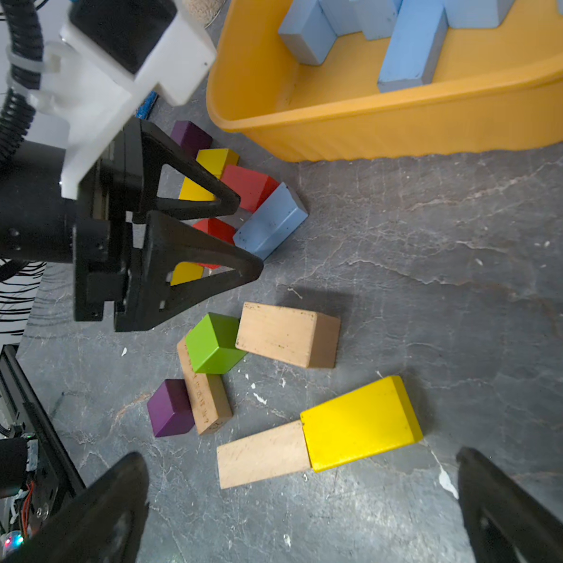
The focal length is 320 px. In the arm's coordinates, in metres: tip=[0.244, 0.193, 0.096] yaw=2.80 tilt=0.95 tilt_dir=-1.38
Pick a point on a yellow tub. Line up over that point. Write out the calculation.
Yellow tub: pixel (423, 133)
Where the gripper would land: (392, 440)
Error right in the picture ~ 0.035 m
Error up in the picture ~ 0.131 m
Picture right, in the arm's axes = (cos(yaw), sin(yaw)) = (cos(2.80), sin(2.80)) = (-0.942, 0.335)
Picture up, in the arm's axes = (-sin(yaw), cos(yaw)) = (-0.335, -0.942)
Move = error right * picture right + error up * picture up = 0.035 * (-0.942, 0.335) + 0.131 * (-0.335, -0.942) = (-0.077, -0.112) m
Goal = tip + move = (0.244, 0.193) + (-0.077, -0.112) = (0.167, 0.081) m
Distance to move = sqrt((-0.077)**2 + (-0.112)**2) = 0.136 m
Lined up before moving (within 0.02 m)? 0.136 >= 0.02, so no
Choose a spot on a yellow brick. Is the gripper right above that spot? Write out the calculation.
Yellow brick: pixel (359, 424)
Where the gripper would land: (392, 440)
Error right in the picture ~ -0.017 m
Error up in the picture ~ 0.006 m
Picture right, in the arm's axes = (cos(yaw), sin(yaw)) = (cos(2.80), sin(2.80)) = (-0.942, 0.335)
Picture up, in the arm's axes = (-sin(yaw), cos(yaw)) = (-0.335, -0.942)
Move = error right * picture right + error up * picture up = -0.017 * (-0.942, 0.335) + 0.006 * (-0.335, -0.942) = (0.014, -0.011) m
Goal = tip + move = (0.244, 0.193) + (0.014, -0.011) = (0.258, 0.182) m
Distance to move = sqrt(0.014**2 + (-0.011)**2) = 0.018 m
Lined up (within 0.02 m)? 0.018 < 0.02, so yes
